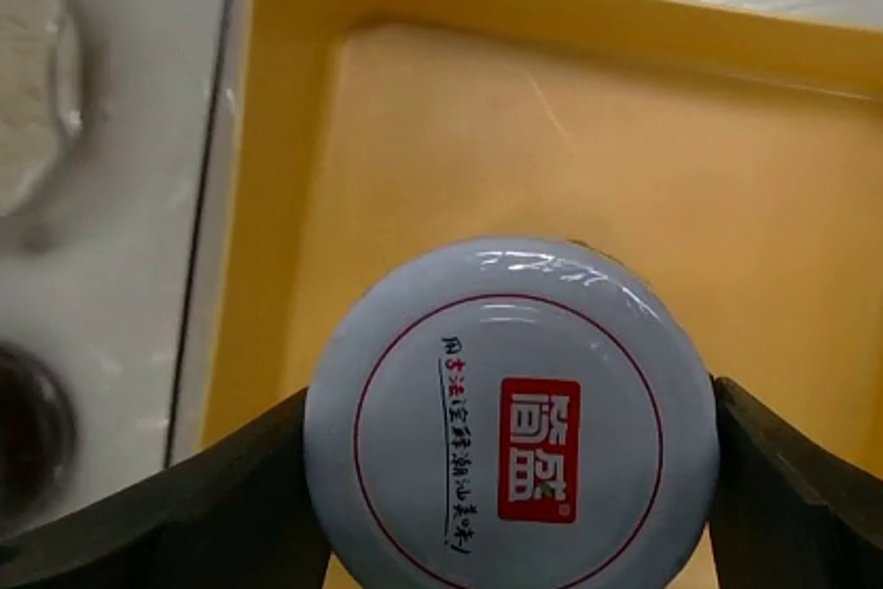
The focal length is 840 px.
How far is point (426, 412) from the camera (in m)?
0.111
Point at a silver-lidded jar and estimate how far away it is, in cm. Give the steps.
Location: (513, 433)
Endpoints: (305, 444), (716, 444)
Apparent size = 716 - 305 = 411 px
Real size ≈ 5.7 cm
Distance = focal length * real size / apparent size = 840 * 5.7 / 411 = 11.6 cm
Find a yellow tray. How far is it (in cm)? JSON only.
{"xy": [805, 179], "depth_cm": 25.6}
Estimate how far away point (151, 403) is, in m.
0.272
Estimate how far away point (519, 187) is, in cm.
26.1
